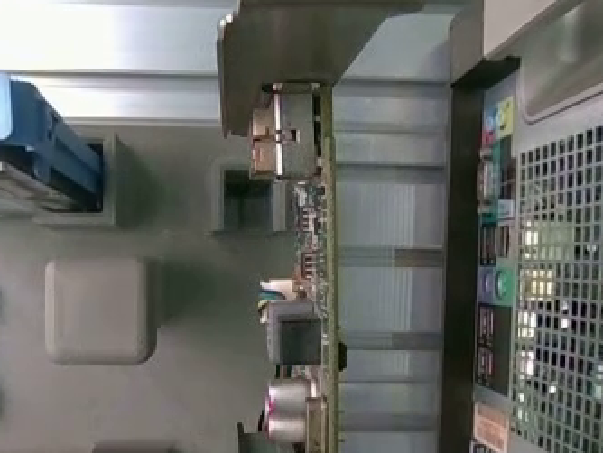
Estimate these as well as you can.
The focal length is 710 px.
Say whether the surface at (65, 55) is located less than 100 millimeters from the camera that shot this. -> no
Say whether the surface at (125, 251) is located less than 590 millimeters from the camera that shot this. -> yes
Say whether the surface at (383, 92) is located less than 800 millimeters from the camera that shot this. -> yes
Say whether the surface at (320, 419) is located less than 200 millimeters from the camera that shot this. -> yes
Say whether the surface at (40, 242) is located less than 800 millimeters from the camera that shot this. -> yes
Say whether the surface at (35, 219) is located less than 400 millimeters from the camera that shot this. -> yes
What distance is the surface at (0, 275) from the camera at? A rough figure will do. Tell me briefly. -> 316 millimeters.
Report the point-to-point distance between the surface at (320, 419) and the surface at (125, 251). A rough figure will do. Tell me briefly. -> It's about 214 millimeters.
